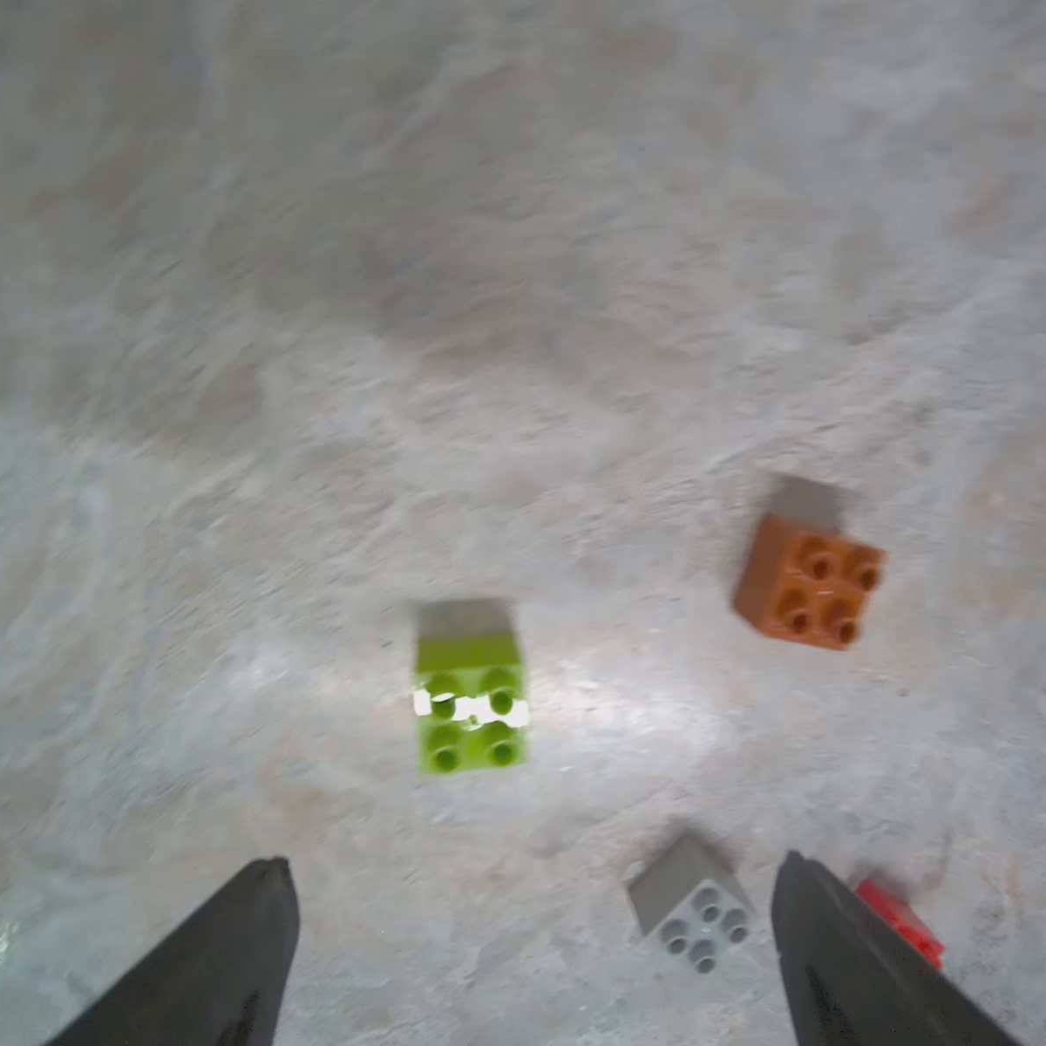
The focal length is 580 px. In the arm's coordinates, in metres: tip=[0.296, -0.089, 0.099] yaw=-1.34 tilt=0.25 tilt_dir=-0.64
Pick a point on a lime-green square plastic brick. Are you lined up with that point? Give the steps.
Lime-green square plastic brick: pixel (471, 677)
Spot straight below the gripper: (487, 663)
Error right in the image ≈ -0.004 m
Error up in the image ≈ -0.003 m
Image right, in the arm's axes = (cos(yaw), sin(yaw)) = (cos(-1.34), sin(-1.34)) = (0.229, -0.973)
Image up, in the arm's axes = (-sin(yaw), cos(yaw)) = (0.973, 0.229)
Move = error right * image right + error up * image up = -0.004 * (0.229, -0.973) + (-0.003) * (0.973, 0.229) = (-0.004, 0.003) m
Target = tip + move = (0.296, -0.089) + (-0.004, 0.003) = (0.292, -0.086) m
Distance to move = sqrt((-0.004)^2 + 0.003^2) = 0.005 m
Lined up (within 0.02 m)? 0.005 < 0.02, so yes
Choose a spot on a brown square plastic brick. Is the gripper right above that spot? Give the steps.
Brown square plastic brick: pixel (814, 575)
Spot straight below the gripper: (487, 663)
Error right in the image ≈ 0.094 m
Error up in the image ≈ 0.020 m
Image right, in the arm's axes = (cos(yaw), sin(yaw)) = (cos(-1.34), sin(-1.34)) = (0.229, -0.973)
Image up, in the arm's axes = (-sin(yaw), cos(yaw)) = (0.973, 0.229)
Move = error right * image right + error up * image up = 0.094 * (0.229, -0.973) + 0.020 * (0.973, 0.229) = (0.041, -0.087) m
Target = tip + move = (0.296, -0.089) + (0.041, -0.087) = (0.337, -0.176) m
Distance to move = sqrt(0.041^2 + (-0.087)^2) = 0.096 m
Lined up (within 0.02 m)? 0.096 >= 0.02, so no
